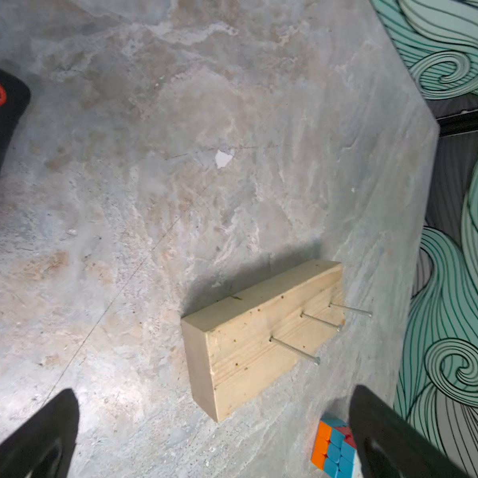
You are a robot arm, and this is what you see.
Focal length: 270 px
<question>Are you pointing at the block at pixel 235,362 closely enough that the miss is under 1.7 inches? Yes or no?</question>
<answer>No.</answer>
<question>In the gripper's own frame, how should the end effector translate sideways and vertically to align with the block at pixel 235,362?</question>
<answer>Right: 0.8 inches and down: 3.9 inches.</answer>
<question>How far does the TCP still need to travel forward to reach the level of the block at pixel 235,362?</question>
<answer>Roughly 3.8 inches.</answer>
